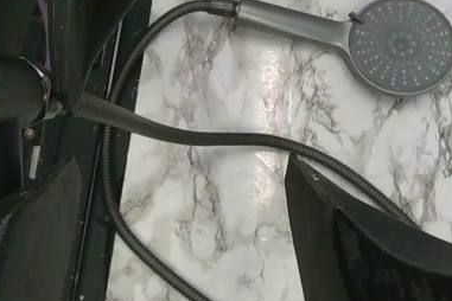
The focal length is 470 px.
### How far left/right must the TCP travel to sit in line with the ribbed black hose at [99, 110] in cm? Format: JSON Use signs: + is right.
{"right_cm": -3.8}

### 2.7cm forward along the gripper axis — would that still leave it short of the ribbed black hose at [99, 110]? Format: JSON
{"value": true}

